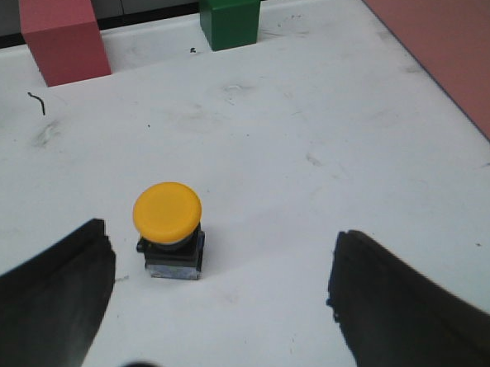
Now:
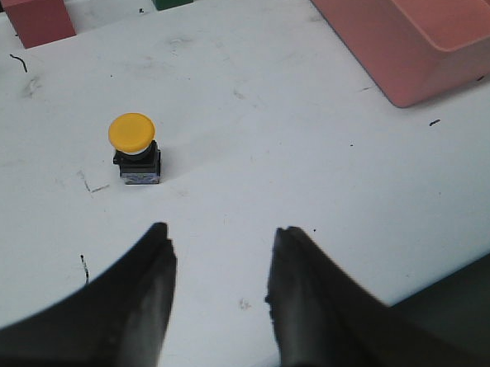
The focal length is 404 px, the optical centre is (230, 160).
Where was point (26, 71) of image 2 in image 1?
[43, 114]
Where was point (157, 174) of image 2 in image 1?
[197, 269]
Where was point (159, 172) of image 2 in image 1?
[200, 265]
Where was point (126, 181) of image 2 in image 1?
[152, 273]
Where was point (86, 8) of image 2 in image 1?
[127, 44]
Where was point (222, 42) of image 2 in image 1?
[291, 91]
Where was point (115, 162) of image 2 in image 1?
[139, 249]
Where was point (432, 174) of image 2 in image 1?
out of view
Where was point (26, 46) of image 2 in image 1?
[48, 84]
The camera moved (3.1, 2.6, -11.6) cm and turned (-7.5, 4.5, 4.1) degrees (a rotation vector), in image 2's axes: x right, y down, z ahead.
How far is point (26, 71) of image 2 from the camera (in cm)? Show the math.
Match in image 1: (43, 114)
Lens distortion: small
Corrected for the turn = (43, 114) rotated by (7.5, -4.5, -4.1) degrees = (-7, 72)
Disparity in x = -7 − 26 = -33 px
Pixels from centre = -7 − 230 = -237 px
Depth = (focal length × move right − pixels from centre × move ahead) / disparity = (404 × 3.1 − (-237) × (-11.6)) / (-33) = (1252.4 − 2749.2) / (-33) = -1496.8 / (-33) = 45.4 cm
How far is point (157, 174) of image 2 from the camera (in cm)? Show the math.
Match in image 1: (197, 269)
Lens distortion: small
Corrected for the turn = (197, 269) rotated by (7.5, -4.5, -4.1) degrees = (172, 218)
Disparity in y = 218 − 174 = 44 px
Pixels from centre = 218 − 160 = 58 px
Depth = (focal length × move down − pixels from centre × move ahead) / disparity = (404 × 2.6 − 58 × (-11.6)) / 44 = (1050.4 − (-672.8)) / 44 = 1723.2 / 44 = 39.2 cm
